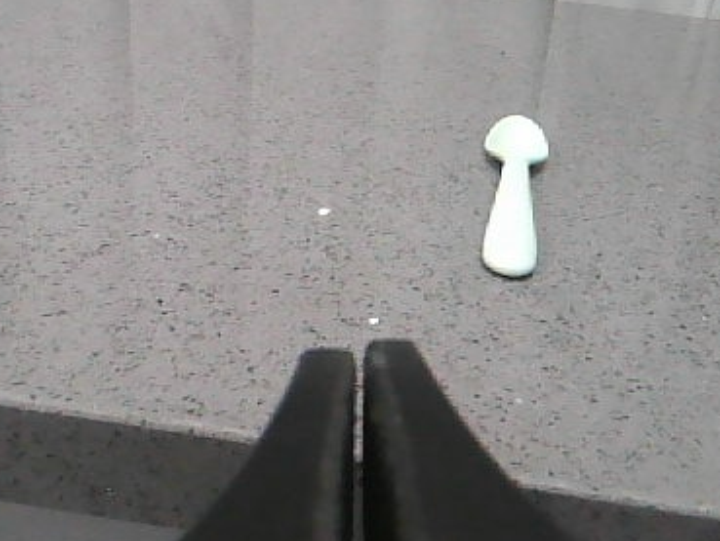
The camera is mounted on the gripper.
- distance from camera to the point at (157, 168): 45 centimetres
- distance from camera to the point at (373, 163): 48 centimetres
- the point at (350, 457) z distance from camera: 9 centimetres
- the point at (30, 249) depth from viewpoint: 37 centimetres
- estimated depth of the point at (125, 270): 37 centimetres
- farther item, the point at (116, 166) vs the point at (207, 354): the point at (116, 166)
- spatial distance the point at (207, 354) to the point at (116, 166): 15 centimetres
